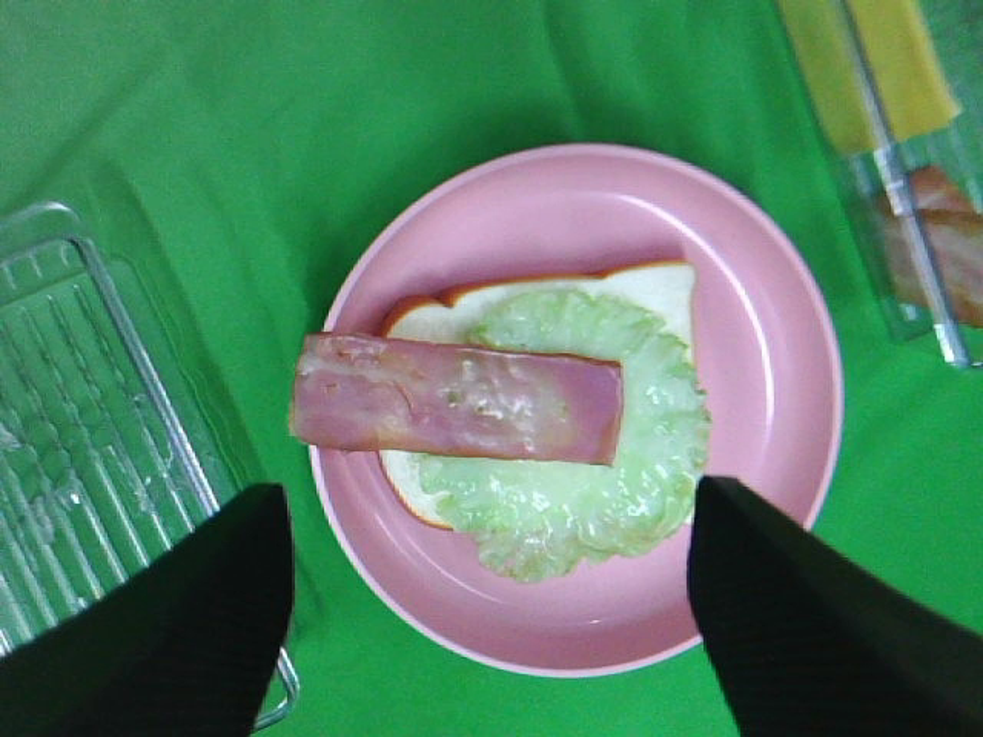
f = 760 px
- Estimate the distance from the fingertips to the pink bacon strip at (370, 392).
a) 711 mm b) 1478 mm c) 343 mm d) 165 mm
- d
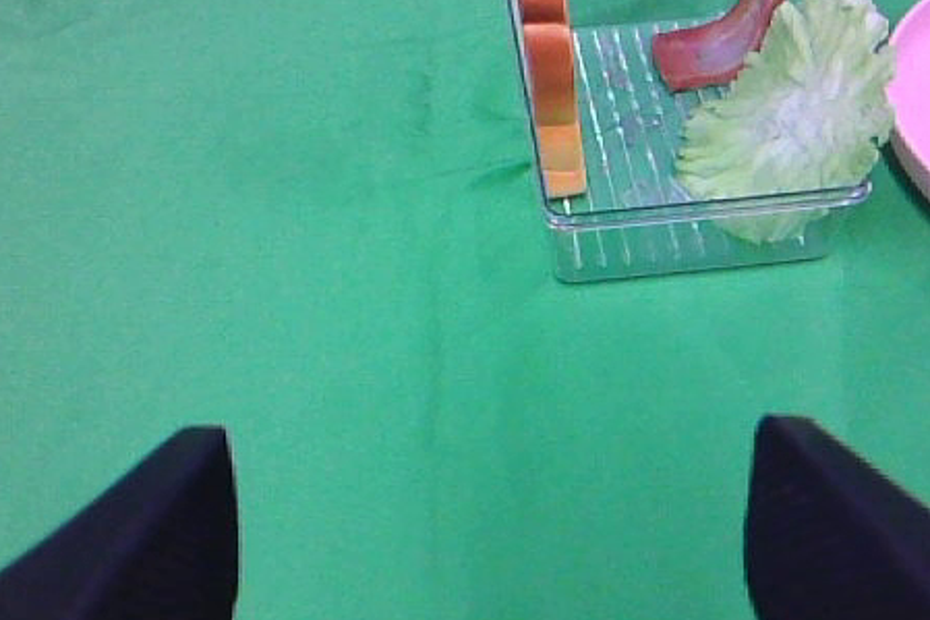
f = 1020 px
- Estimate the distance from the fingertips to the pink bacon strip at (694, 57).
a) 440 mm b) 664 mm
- a
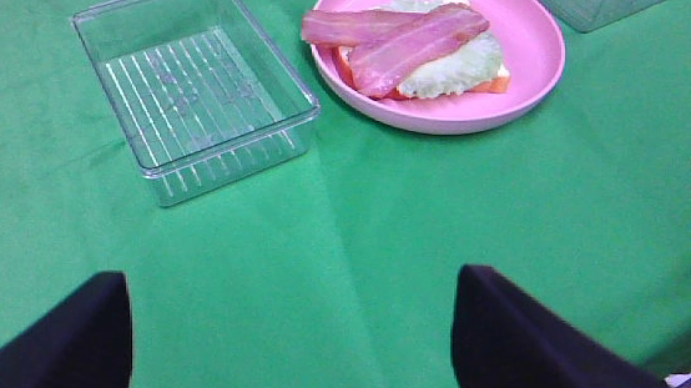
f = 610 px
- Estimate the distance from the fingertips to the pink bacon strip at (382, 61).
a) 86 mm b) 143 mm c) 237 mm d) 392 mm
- d
